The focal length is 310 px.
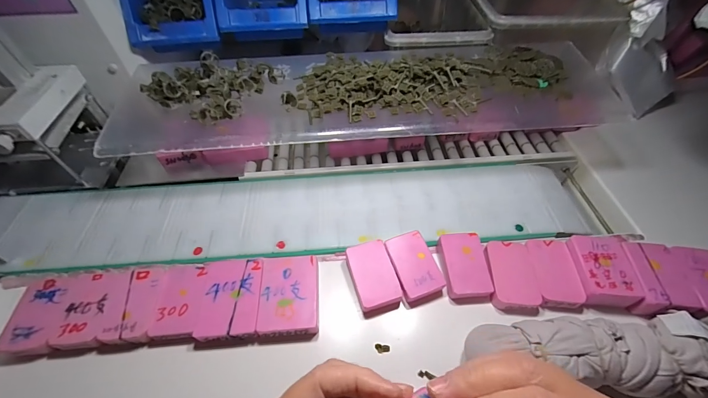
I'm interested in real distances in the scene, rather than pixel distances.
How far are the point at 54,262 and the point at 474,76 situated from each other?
0.552 metres

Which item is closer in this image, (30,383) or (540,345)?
(540,345)

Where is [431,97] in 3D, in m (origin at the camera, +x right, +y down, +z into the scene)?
(0.093, -0.123, 0.374)

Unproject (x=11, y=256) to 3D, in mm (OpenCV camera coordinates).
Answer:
(-393, 66, 355)

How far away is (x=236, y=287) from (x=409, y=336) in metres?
0.182

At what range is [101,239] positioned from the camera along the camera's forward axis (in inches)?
14.61

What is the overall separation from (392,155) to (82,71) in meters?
0.463

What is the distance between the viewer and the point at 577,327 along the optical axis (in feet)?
0.852

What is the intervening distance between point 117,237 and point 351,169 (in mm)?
304

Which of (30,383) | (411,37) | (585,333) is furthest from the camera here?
(411,37)

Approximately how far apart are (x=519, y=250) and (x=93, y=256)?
488mm

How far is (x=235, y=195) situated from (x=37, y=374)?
0.279 meters

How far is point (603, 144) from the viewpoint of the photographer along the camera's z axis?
0.482 meters

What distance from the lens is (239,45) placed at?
0.628 meters

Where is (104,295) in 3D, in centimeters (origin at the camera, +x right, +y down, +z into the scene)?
(-25.5, 9.8, 31.6)

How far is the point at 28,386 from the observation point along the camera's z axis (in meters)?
0.327

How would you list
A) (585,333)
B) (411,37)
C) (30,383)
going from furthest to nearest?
(411,37) > (30,383) > (585,333)

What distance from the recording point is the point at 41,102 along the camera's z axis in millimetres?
369

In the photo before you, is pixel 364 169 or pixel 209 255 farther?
pixel 364 169

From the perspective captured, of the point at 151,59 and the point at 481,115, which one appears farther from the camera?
the point at 151,59

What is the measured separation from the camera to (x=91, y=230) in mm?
379

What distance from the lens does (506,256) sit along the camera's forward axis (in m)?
0.338

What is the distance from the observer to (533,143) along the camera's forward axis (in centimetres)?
48.3
